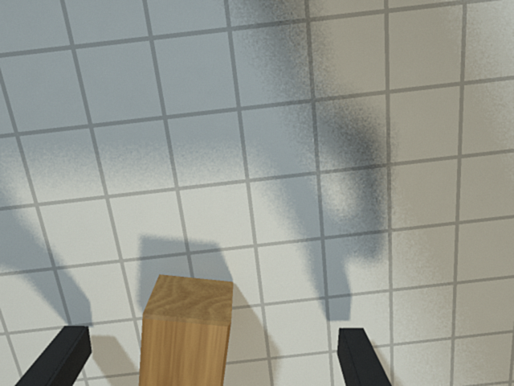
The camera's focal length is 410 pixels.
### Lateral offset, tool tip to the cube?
Left by 0.6 cm.

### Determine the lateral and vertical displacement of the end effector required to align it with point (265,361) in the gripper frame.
Right by 1.6 cm, down by 1.6 cm.

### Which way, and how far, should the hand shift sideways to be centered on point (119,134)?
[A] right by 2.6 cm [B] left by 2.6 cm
[B] left by 2.6 cm

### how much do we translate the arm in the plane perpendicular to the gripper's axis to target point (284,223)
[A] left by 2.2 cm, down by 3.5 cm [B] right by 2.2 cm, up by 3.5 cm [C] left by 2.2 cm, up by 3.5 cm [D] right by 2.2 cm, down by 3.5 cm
[B] right by 2.2 cm, up by 3.5 cm

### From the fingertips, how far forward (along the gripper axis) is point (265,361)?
0.9 cm.

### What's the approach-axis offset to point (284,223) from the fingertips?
1.0 cm.

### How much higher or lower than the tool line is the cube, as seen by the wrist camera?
Up by 1.4 cm.

